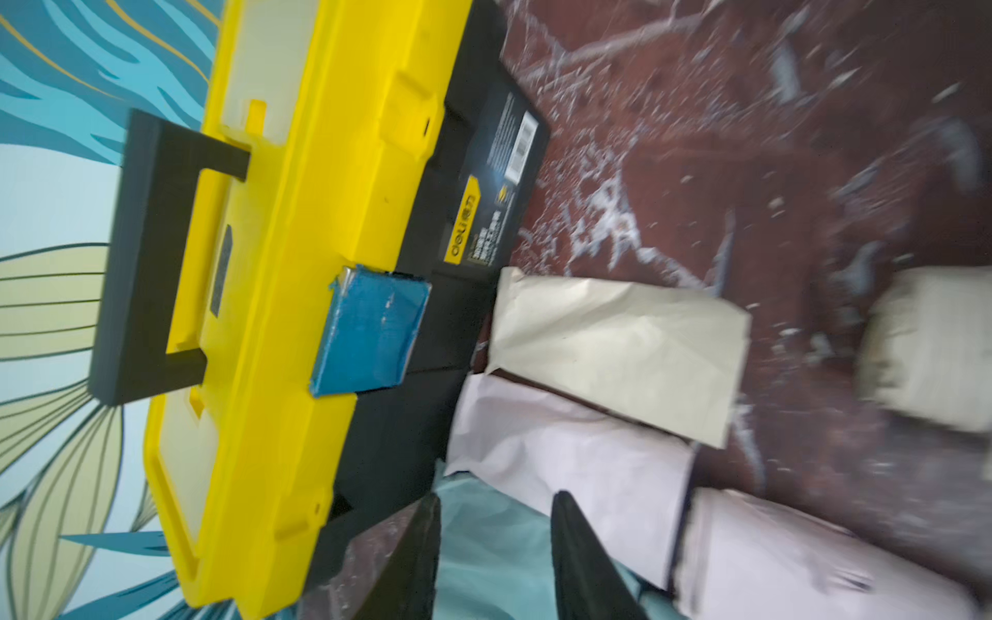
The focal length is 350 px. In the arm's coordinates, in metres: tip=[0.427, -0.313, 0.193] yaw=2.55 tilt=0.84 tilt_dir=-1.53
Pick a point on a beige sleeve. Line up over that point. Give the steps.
Beige sleeve: at (618, 349)
Going straight down, the gripper lands at: (628, 429)
Gap right in the image ≈ 0.000 m
Gap up in the image ≈ 0.047 m
Image right, in the arm's axes = (cos(yaw), sin(yaw)) = (cos(2.55), sin(2.55)) = (-0.830, 0.558)
Image up, in the arm's axes = (-sin(yaw), cos(yaw)) = (-0.558, -0.830)
Move = gap right × image right + gap up × image up = 0.000 × (-0.830, 0.558) + 0.047 × (-0.558, -0.830) = (-0.026, -0.039) m
New position = tip + move = (0.427, -0.313) + (-0.026, -0.039) = (0.401, -0.352) m
Distance to move = √((-0.026)² + (-0.039)²) = 0.047 m
Lined up before moving (within 0.02 m)? 0.047 ≥ 0.02, so no
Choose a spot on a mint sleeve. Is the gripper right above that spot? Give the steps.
Mint sleeve: at (483, 541)
Going straight down, the gripper lands at: (628, 429)
Gap right in the image ≈ -0.109 m
Gap up in the image ≈ -0.083 m
Image right, in the arm's axes = (cos(yaw), sin(yaw)) = (cos(2.55), sin(2.55)) = (-0.830, 0.558)
Image up, in the arm's axes = (-sin(yaw), cos(yaw)) = (-0.558, -0.830)
Move = gap right × image right + gap up × image up = -0.109 × (-0.830, 0.558) + (-0.083) × (-0.558, -0.830) = (0.137, 0.008) m
New position = tip + move = (0.427, -0.313) + (0.137, 0.008) = (0.564, -0.305) m
Distance to move = √(0.137² + 0.008²) = 0.137 m
Lined up (within 0.02 m)? 0.137 ≥ 0.02, so no
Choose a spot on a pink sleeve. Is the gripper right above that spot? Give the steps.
Pink sleeve: at (569, 461)
Going straight down, the gripper lands at: (628, 429)
Gap right in the image ≈ -0.037 m
Gap up in the image ≈ -0.021 m
Image right, in the arm's axes = (cos(yaw), sin(yaw)) = (cos(2.55), sin(2.55)) = (-0.830, 0.558)
Image up, in the arm's axes = (-sin(yaw), cos(yaw)) = (-0.558, -0.830)
Move = gap right × image right + gap up × image up = -0.037 × (-0.830, 0.558) + (-0.021) × (-0.558, -0.830) = (0.042, -0.003) m
New position = tip + move = (0.427, -0.313) + (0.042, -0.003) = (0.469, -0.316) m
Distance to move = √(0.042² + (-0.003)²) = 0.042 m
Lined up (within 0.02 m)? 0.042 ≥ 0.02, so no
